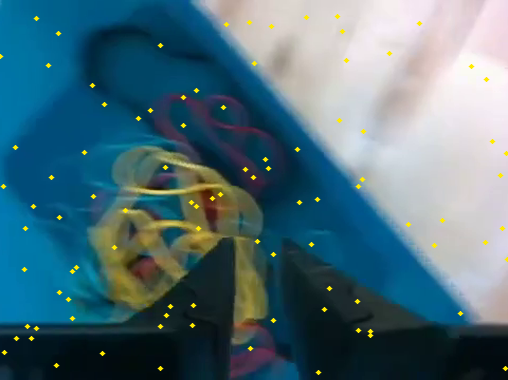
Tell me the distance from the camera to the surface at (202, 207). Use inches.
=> 8.7 inches
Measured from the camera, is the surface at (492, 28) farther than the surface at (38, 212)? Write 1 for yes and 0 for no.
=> 0
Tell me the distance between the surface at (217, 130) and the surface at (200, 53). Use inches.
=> 1.9 inches
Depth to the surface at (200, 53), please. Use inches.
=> 8.3 inches
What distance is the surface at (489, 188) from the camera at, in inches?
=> 8.3 inches
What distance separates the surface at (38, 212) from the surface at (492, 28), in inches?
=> 12.0 inches
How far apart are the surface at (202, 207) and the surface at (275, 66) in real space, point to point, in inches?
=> 3.9 inches
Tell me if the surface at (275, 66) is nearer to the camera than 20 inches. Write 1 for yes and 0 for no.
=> 1
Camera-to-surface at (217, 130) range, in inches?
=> 8.5 inches
